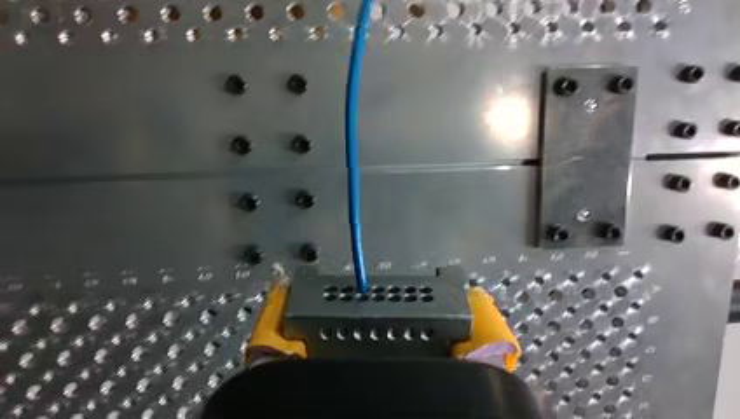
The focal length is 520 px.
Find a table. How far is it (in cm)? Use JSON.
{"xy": [107, 367], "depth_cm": 29.7}
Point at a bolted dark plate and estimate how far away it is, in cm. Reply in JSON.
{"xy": [583, 157], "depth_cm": 28.8}
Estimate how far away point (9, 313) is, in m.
0.28
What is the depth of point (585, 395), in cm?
33.0
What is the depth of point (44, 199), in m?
0.27
